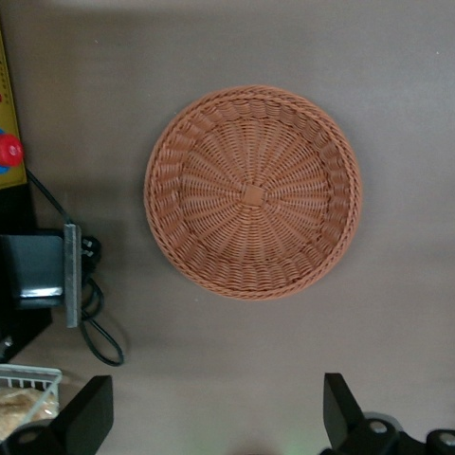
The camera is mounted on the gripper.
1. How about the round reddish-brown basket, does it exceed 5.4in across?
Yes
